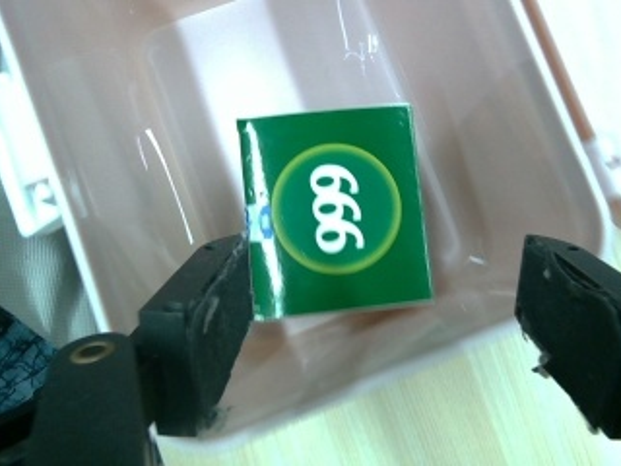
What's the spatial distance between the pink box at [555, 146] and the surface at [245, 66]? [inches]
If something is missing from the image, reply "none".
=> The distance is about 7.4 inches.
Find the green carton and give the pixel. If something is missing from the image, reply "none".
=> [340, 222]
